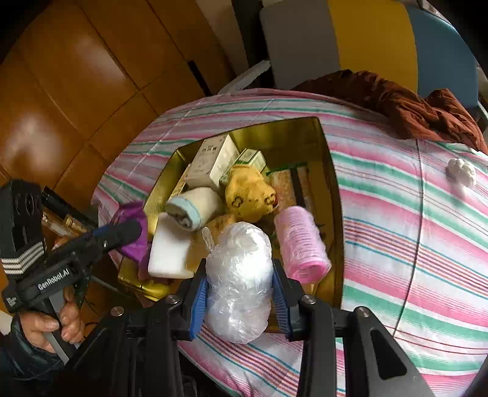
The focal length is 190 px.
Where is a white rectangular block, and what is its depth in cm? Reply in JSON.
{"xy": [169, 250], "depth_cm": 22.2}
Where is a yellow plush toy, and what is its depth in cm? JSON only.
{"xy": [249, 192], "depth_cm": 19.9}
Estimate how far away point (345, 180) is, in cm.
22.6
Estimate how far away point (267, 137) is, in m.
0.298
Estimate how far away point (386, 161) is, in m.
0.212
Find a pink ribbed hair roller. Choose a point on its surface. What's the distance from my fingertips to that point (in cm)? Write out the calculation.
Where the fingertips would meet: pixel (241, 265), depth ≈ 12.9 cm
Pink ribbed hair roller: pixel (300, 241), depth ≈ 14.0 cm
Forward = object depth − fingertip depth = 14.0 − 12.9 = 1.1 cm
Right of the fingertips ≈ 4.7 cm
Down from the fingertips ≈ -1.4 cm
Total distance = √(forward² + right² + down²) = √(1.1² + 4.7² + (-1.4)²) = 5.0 cm
